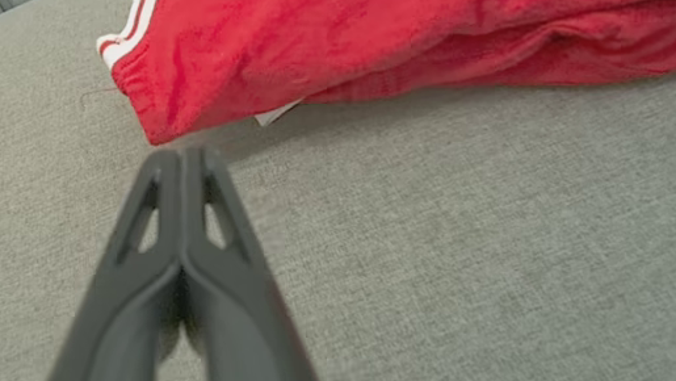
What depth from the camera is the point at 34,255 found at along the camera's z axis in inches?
9.57

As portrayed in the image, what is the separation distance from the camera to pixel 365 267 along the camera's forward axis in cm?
21.8

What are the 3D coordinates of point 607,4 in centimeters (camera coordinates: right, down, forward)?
(8.0, -5.7, 21.9)

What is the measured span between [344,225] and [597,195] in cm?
7.4

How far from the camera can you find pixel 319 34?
0.222 m

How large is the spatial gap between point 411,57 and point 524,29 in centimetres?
3.5

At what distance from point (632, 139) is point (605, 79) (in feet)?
0.078

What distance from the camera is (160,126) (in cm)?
22.4

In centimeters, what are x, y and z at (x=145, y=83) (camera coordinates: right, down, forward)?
(-6.8, -3.8, 22.4)

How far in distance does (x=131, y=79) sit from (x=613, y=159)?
15.6 cm

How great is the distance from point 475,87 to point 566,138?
0.117 feet

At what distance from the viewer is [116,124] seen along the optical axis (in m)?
0.281

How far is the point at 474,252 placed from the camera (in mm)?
215

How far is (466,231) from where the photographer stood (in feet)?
0.716

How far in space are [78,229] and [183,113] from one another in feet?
0.226

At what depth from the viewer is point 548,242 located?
21.2 centimetres

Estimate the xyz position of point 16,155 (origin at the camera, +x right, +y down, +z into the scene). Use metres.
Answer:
(-0.149, -0.014, 0.283)

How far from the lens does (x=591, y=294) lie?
0.202 meters
